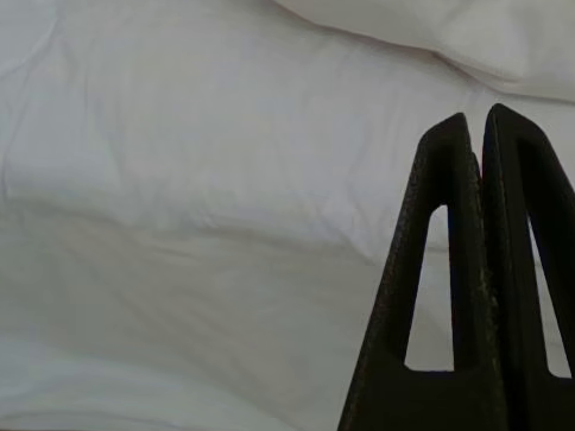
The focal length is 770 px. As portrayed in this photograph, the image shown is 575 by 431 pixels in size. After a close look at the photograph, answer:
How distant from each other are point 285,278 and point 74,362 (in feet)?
0.81

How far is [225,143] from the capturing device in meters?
0.48

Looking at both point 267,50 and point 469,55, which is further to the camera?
point 267,50

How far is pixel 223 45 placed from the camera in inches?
20.38

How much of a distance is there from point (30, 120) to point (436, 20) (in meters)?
0.27

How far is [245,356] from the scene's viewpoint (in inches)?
21.59

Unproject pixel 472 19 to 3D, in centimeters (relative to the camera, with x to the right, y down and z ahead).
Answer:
(10.2, -10.9, 41.8)

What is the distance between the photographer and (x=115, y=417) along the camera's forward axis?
0.64 meters

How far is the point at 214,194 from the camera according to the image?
1.555 feet

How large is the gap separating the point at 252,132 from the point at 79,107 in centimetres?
11.7

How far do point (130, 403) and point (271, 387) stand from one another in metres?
0.14

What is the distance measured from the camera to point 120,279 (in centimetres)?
53.7

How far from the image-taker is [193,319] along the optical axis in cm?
54.1

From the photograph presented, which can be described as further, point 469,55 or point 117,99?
point 117,99

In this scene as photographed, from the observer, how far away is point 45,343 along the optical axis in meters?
0.66

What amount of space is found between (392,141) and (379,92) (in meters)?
0.04

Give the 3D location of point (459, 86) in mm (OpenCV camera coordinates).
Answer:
(106, -80, 469)

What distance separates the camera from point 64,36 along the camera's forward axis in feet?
1.81

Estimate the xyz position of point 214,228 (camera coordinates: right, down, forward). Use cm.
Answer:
(-4.2, 0.7, 48.1)

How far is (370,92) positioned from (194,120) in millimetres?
109
